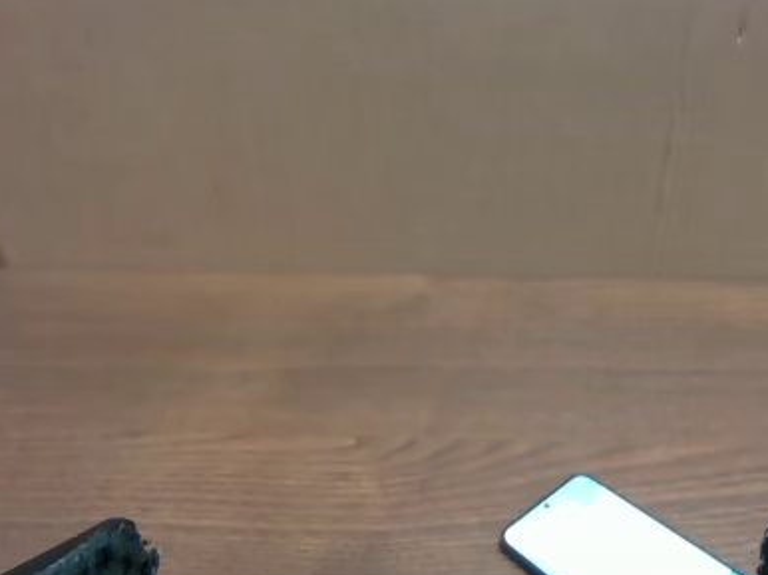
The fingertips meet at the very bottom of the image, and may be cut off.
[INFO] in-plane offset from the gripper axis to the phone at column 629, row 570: Right 9 centimetres, down 19 centimetres.
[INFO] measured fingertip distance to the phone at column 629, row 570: 27 centimetres.
